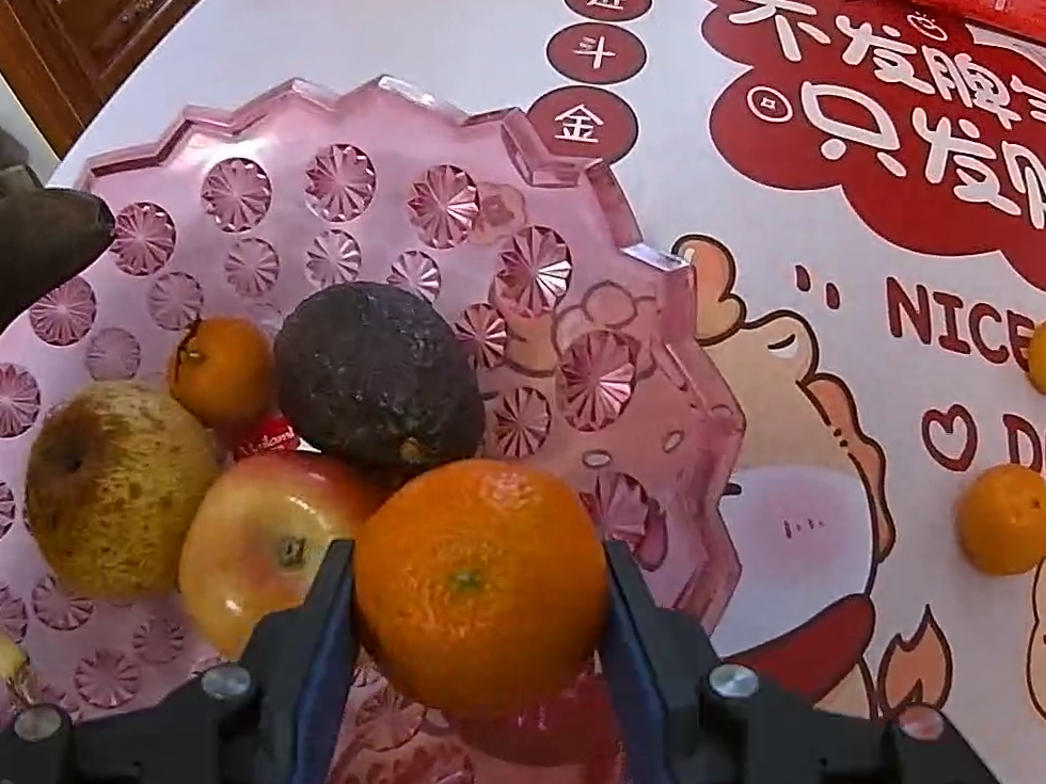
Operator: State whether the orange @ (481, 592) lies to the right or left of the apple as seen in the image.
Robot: right
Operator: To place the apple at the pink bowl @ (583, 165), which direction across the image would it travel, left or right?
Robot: right
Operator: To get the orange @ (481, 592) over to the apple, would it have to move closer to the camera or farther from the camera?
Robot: farther
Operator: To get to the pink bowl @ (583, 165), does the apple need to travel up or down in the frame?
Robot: up
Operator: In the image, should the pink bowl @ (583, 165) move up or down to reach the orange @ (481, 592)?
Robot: down
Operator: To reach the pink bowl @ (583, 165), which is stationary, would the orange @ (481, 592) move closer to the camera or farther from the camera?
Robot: farther
